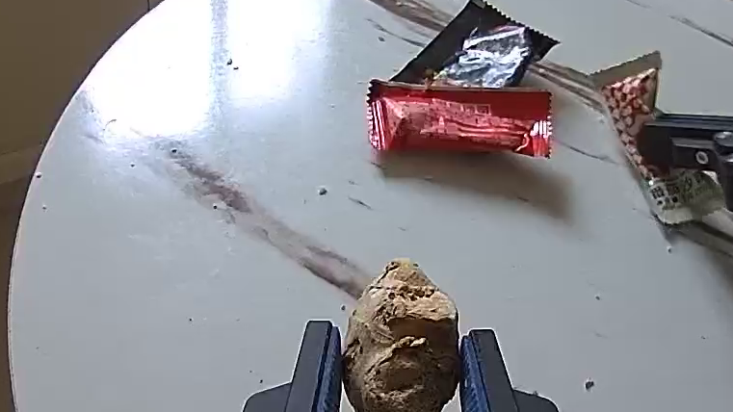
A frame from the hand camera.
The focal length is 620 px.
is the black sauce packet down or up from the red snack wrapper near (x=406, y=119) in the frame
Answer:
up
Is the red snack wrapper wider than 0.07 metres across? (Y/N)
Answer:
N
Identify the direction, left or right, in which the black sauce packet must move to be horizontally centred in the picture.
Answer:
left
